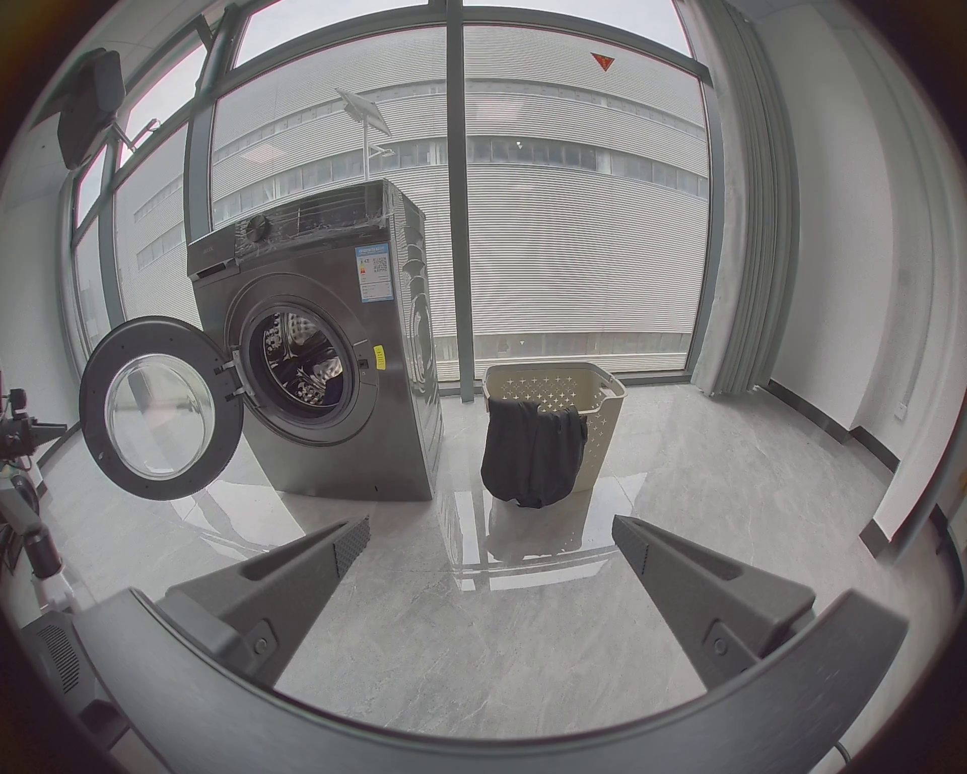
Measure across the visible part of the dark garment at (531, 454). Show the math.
Physical size: about 25.0 cm
Opposite edges: (484, 450), (583, 460)
Apparent size = sqrt((583 - 484)^2 + (460 - 450)^2) = 100 px
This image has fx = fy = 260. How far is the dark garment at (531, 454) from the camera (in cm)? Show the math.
Depth = focal length * physical size / apparent size = 260 * 25.0 / 100 = 65.0 cm
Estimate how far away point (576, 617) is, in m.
0.438
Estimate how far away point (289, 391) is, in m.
0.660
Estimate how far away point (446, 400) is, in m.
1.352
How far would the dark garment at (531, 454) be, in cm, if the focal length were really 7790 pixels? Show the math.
Depth = focal length * physical size / apparent size = 7790 * 25.0 / 100 = 1947.5 cm
